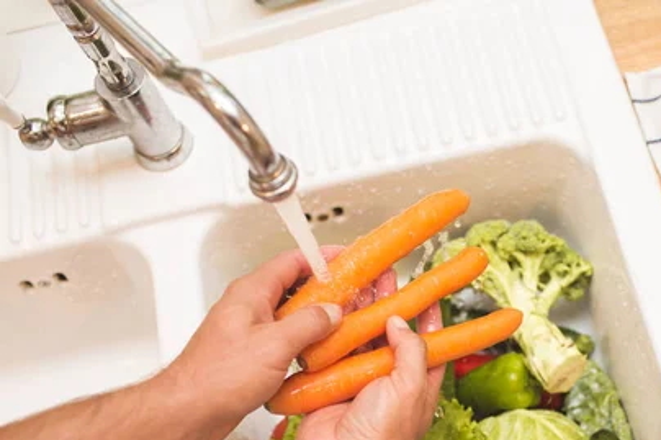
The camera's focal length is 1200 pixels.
At what distance from the camera does the orange carrot at pixel (385, 362) appear?
87.7 cm
Looking at this photo, what's the depth of the bunch of carrots?
90.2 cm
Find the depth of point (362, 162).
98.3 cm
Less than 200 cm between the lens and the broccoli floret?
Yes
Point (362, 162) from the broccoli floret at pixel (532, 291), distance?
17.6 cm
how far is it the bunch of carrots at pixel (404, 301) to the orange carrot at pixel (385, 362)
5.3 cm
